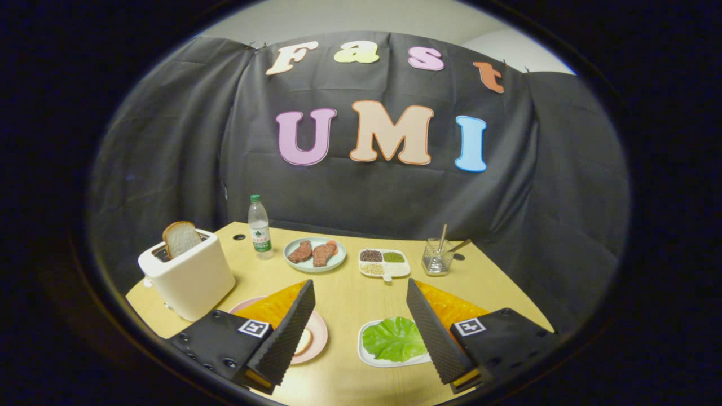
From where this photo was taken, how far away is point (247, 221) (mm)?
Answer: 862
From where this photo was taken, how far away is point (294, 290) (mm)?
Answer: 119
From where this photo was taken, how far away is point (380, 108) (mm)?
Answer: 706
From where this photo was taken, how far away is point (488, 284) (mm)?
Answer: 419
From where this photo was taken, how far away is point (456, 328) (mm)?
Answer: 62
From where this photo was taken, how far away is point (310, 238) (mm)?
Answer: 658
